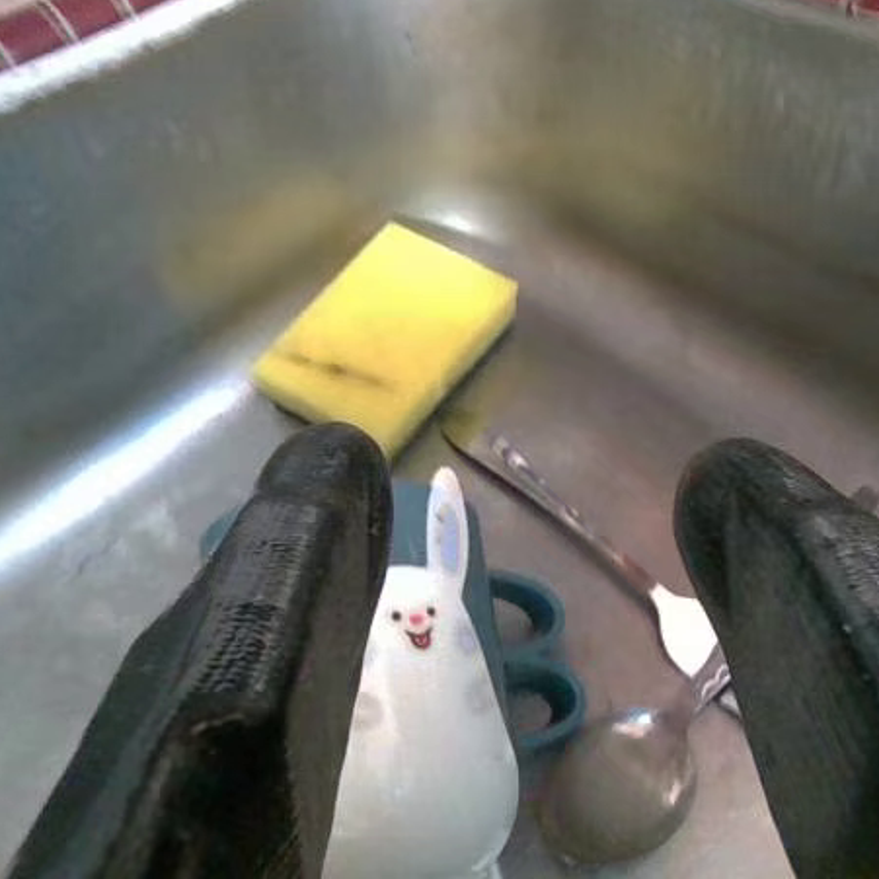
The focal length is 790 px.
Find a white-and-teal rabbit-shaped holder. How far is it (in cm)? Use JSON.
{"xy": [429, 772], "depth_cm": 17.3}
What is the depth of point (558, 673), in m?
0.222
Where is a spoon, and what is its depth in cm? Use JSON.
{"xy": [620, 790], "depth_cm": 20.7}
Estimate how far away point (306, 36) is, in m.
0.256
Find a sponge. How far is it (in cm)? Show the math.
Position in the image: (414, 312)
Endpoints: (330, 285), (449, 389)
Apparent size = sqrt((449 - 330)^2 + (389 - 285)^2) = 158 px
Real size: about 6.6 cm
Depth = focal length * real size / apparent size = 790 * 6.6 / 158 = 33.0 cm
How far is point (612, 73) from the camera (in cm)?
26.7
